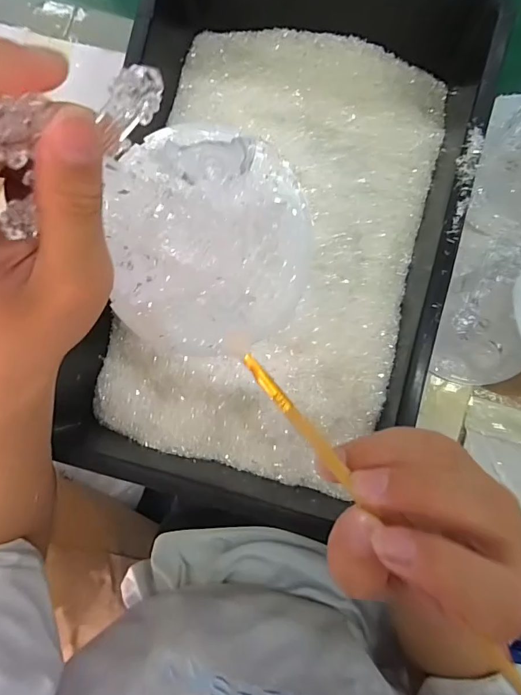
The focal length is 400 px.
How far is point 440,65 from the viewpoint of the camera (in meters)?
0.348

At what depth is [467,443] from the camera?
357 mm

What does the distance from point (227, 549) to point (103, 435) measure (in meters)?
0.196

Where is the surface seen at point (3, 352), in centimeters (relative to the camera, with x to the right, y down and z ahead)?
(-10.7, 0.2, 17.1)

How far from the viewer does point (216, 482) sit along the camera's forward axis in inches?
13.21

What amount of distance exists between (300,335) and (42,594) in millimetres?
280

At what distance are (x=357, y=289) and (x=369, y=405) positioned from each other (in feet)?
0.329

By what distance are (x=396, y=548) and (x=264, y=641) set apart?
25.0 centimetres

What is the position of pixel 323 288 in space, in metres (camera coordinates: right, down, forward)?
(0.056, -0.052, 0.354)

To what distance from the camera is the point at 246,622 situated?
1.101ft

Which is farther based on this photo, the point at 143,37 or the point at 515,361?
the point at 515,361

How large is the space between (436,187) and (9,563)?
44.4 centimetres

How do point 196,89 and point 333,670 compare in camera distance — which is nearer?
point 333,670

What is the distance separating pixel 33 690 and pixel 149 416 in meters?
0.182

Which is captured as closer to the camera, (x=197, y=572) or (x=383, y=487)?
(x=383, y=487)

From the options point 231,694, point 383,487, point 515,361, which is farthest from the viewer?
point 515,361

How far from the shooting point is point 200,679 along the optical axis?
0.271 meters

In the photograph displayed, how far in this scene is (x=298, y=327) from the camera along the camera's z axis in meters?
0.345

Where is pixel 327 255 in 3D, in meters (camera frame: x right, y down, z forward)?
(0.060, -0.082, 0.361)

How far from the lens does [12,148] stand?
127mm

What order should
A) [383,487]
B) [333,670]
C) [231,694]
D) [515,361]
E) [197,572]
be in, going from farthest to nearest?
[197,572] → [515,361] → [333,670] → [231,694] → [383,487]

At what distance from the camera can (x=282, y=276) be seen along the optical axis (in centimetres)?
23.2

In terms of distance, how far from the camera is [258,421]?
13.29 inches
